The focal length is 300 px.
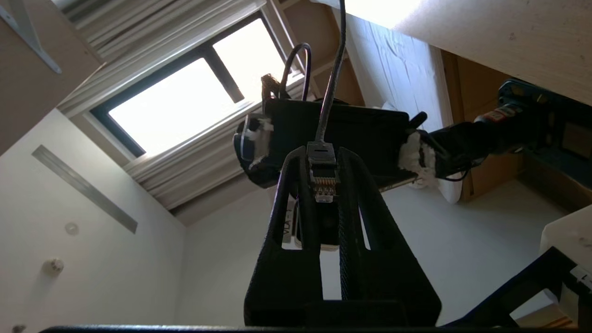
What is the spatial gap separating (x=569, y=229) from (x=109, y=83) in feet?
10.427

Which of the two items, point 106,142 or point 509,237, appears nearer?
point 509,237

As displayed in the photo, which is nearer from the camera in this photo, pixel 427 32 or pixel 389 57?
pixel 427 32

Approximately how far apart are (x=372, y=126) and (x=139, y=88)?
10.539ft

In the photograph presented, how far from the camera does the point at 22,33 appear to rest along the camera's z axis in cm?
79.1

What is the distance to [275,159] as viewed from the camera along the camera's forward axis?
0.782 feet

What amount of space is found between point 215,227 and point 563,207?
312.6 centimetres

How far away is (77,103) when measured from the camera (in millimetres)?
2729

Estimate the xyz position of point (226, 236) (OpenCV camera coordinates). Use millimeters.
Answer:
(-755, 772, 3312)

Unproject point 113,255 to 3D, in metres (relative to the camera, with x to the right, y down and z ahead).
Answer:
(-1.534, 0.751, 2.520)

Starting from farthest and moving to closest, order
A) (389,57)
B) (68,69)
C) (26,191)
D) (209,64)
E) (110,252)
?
1. (209,64)
2. (110,252)
3. (26,191)
4. (389,57)
5. (68,69)

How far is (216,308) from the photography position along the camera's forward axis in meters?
2.658

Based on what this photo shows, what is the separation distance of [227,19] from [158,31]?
1.924 feet

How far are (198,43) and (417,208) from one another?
2357 mm

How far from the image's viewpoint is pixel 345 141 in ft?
0.805

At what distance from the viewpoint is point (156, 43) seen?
8.440ft

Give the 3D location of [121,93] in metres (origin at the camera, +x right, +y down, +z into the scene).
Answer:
(-1.693, -0.713, 2.926)

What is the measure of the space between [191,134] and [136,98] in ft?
2.030

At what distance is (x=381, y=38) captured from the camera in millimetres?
1815

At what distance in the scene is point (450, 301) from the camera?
176.3 centimetres

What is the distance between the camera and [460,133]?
1.814 feet

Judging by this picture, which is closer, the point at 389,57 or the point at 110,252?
the point at 389,57

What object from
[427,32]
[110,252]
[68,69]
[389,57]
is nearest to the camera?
[427,32]
